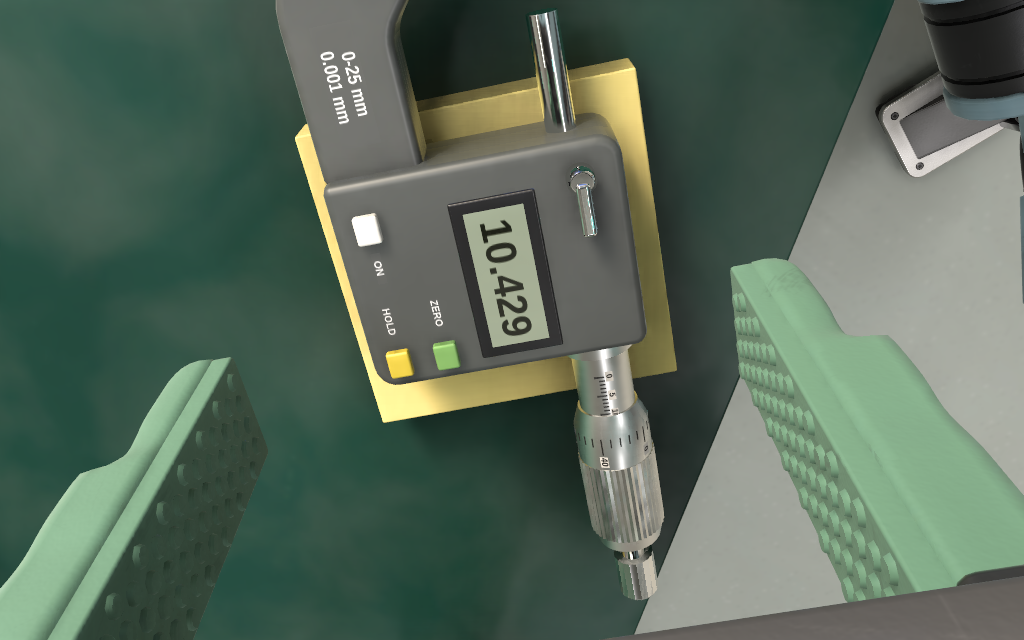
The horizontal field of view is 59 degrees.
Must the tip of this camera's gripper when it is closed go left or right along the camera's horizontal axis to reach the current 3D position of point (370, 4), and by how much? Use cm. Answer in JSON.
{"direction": "left", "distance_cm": 2.3}

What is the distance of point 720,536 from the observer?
1226mm

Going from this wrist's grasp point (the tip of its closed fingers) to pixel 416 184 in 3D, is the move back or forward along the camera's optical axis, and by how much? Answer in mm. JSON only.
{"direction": "forward", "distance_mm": 29}

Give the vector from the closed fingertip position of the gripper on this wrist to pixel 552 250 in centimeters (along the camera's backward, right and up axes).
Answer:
(-3.5, 1.2, 2.2)

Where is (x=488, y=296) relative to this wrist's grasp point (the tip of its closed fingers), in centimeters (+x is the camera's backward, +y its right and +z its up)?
(-3.9, -0.1, 1.2)

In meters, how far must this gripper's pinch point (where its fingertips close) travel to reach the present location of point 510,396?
0.08

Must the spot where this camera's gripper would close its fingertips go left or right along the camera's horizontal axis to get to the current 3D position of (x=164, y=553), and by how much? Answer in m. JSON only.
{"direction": "left", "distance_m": 0.040}

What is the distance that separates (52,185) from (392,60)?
0.319 ft

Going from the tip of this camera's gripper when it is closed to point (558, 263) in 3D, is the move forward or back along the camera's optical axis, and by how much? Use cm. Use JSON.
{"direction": "forward", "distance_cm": 3.7}

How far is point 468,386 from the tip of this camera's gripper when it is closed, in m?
0.08

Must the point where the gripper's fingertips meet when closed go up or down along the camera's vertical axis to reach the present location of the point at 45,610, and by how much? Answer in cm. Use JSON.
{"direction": "down", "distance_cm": 2.5}

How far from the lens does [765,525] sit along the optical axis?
1.22 m

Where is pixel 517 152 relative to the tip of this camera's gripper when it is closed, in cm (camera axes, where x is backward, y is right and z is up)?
(-2.7, 0.5, 4.0)

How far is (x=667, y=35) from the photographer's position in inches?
7.95

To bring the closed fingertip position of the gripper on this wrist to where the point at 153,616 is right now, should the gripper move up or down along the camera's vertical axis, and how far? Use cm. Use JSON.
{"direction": "down", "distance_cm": 2.9}

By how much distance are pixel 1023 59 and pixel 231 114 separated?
17.62 inches

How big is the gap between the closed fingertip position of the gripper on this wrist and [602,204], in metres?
0.05

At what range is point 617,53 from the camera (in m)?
0.20

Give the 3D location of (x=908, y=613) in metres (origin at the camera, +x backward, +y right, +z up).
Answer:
(-0.061, 0.027, -0.020)
